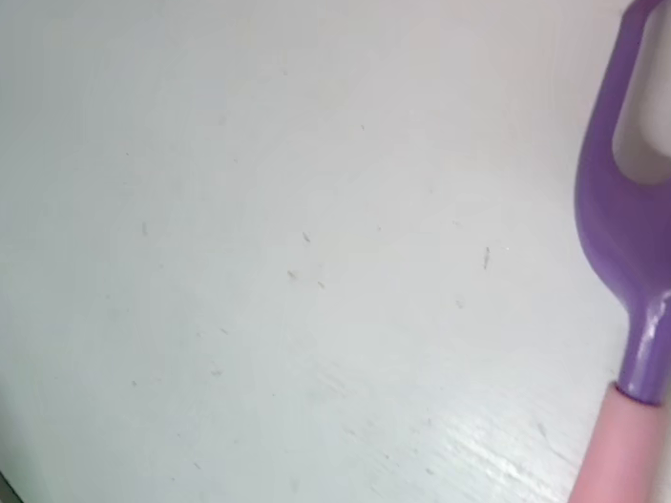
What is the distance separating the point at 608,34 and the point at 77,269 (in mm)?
318

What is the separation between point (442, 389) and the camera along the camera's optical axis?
0.23 metres

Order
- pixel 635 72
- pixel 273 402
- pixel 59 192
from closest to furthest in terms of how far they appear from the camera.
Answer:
pixel 635 72, pixel 273 402, pixel 59 192

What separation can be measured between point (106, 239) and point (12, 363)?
0.393 ft

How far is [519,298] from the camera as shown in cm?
20.8

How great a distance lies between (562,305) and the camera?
197 millimetres

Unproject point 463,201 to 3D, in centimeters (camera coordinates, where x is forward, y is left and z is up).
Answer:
(22.2, -4.6, 1.7)

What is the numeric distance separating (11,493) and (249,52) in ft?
0.99

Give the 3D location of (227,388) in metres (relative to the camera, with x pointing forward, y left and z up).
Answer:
(0.311, 0.044, -0.056)

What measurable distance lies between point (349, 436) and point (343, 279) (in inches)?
2.23

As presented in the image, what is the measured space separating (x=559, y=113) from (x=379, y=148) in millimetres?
76

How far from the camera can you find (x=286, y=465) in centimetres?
28.5

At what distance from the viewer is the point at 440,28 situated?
228mm

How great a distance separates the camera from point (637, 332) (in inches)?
6.35

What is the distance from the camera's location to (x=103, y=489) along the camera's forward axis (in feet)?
1.24

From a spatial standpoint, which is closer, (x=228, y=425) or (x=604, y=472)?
(x=604, y=472)

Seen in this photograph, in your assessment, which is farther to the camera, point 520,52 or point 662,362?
point 520,52

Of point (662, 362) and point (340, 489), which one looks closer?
point (662, 362)

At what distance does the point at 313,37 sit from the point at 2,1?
300mm

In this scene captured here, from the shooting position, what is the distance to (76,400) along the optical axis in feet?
1.30

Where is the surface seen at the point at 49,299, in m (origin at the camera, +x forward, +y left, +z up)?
(0.420, 0.157, -0.023)

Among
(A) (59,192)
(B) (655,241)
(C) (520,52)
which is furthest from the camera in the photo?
(A) (59,192)

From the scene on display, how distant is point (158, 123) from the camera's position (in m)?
0.35
